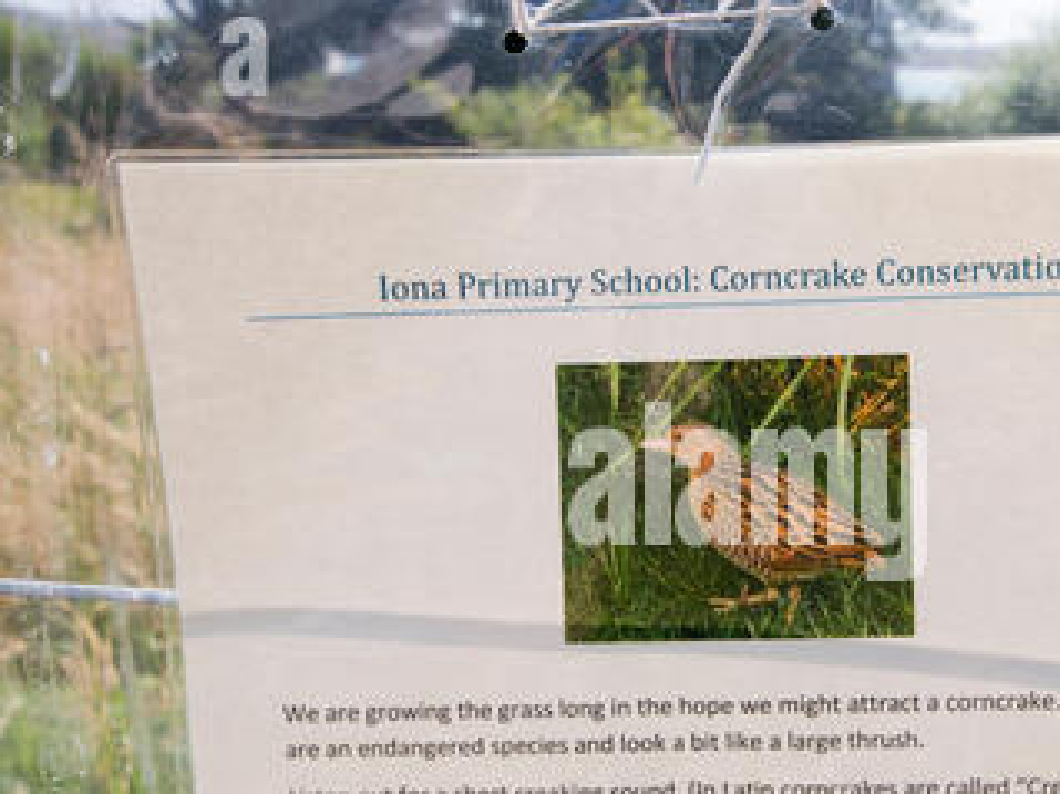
What's the range from the camera to the laminated sign seen at (x=745, y=533)? Use mm. Use a full sentence.
Answer: From the lens, the laminated sign seen at (x=745, y=533) is about 382 millimeters away.
need width of the photograph of a corncrake seen at (x=736, y=499)
Use mm. Use a full sentence.
Answer: A gripper closing on the photograph of a corncrake seen at (x=736, y=499) needs an opening of about 87 millimeters.
How far are the laminated sign seen at (x=745, y=533) and the photograph of a corncrake seen at (x=736, y=499) from each other? Use mm. Use a full sentence.
Answer: The estimated distance from the photograph of a corncrake seen at (x=736, y=499) to the laminated sign seen at (x=745, y=533) is 9 millimeters.
